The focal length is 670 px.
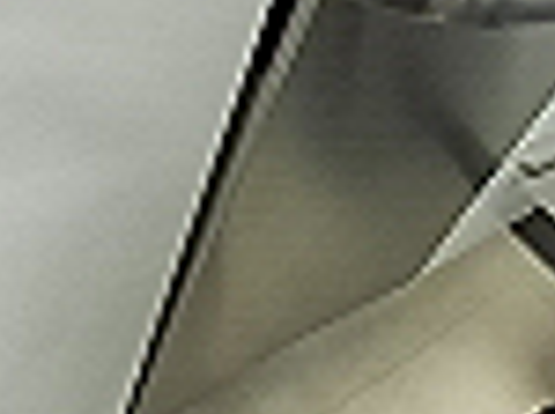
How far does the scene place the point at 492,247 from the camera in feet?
4.976

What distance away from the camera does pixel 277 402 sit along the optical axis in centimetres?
109.4

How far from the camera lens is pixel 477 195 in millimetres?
1102

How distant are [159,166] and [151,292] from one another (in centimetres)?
19.0

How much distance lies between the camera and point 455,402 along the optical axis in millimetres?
1190

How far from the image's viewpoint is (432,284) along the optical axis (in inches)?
54.36

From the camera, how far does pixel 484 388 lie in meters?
1.232

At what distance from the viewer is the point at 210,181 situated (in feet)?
1.906

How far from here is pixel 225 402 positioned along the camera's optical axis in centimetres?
107.1

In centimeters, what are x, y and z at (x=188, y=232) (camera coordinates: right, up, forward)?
(-7.7, -2.3, 62.7)

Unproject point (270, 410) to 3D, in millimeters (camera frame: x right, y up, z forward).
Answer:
(-8, -321, 1083)

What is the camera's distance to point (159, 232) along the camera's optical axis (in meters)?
0.582

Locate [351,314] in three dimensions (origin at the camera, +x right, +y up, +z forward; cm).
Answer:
(14.1, -20.2, 126.1)

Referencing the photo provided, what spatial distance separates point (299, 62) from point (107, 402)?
484 mm

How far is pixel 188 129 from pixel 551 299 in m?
1.205
